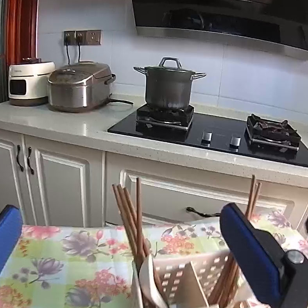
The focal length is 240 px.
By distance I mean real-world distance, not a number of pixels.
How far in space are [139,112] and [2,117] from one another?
24.46 inches

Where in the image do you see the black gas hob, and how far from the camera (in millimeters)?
(216, 137), 885 millimeters

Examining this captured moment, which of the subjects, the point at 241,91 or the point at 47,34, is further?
the point at 47,34

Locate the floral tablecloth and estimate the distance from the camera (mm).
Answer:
[60, 277], 377 mm

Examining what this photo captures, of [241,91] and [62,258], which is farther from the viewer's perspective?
[241,91]

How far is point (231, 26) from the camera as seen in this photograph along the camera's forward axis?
0.945 metres

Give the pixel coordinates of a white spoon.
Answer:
[147,281]

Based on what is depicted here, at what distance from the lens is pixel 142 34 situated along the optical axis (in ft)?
3.604

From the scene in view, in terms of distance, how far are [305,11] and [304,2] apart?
4.3cm

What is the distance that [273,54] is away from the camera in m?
1.050

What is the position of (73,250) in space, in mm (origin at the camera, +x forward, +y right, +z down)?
(447, -159, 201)

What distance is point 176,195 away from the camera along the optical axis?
32.00 inches

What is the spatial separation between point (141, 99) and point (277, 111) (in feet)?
2.465

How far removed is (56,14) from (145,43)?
0.616 metres

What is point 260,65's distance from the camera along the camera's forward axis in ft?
3.583

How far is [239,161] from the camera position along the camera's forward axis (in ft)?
2.342

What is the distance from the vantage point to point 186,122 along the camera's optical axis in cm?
92.3

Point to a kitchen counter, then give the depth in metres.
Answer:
(83,133), 0.825 metres

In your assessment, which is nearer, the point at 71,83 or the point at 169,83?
the point at 169,83

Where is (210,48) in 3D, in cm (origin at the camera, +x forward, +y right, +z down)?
(112.5, 29.9, -52.9)

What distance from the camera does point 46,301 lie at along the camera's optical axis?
0.323 metres

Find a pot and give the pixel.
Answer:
(169, 85)
